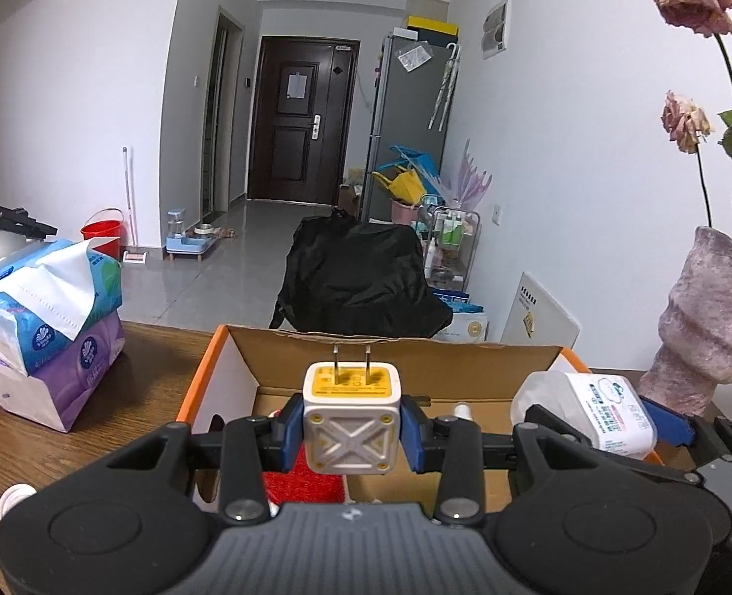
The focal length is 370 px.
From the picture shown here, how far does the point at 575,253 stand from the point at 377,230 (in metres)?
0.692

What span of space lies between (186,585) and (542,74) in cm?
159.5

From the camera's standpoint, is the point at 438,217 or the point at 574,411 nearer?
the point at 574,411

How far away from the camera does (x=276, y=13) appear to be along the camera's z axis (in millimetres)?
3221

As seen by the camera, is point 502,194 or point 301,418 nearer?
point 301,418

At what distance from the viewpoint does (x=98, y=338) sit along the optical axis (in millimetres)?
270

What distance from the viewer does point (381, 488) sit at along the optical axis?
9.38 inches

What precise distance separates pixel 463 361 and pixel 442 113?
8.461 ft

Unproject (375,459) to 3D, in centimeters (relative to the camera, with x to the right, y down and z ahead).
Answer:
(0.4, 6.3, 13.4)

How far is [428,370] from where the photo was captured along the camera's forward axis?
31.7 cm

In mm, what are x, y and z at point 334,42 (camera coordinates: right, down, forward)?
(-327, -2936, 3478)

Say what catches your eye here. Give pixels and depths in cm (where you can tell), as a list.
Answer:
- wooden table [109,402]: 25.7 cm
- white cube charger [351,422]: 12.7 cm
- open cardboard box [404,362]

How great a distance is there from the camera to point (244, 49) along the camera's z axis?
10.182 ft

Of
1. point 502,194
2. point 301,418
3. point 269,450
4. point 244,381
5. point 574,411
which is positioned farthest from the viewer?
point 502,194

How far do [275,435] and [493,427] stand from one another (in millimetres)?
265

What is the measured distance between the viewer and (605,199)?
0.826 m

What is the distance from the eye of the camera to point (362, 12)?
10.738ft

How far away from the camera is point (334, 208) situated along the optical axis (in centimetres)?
387.6
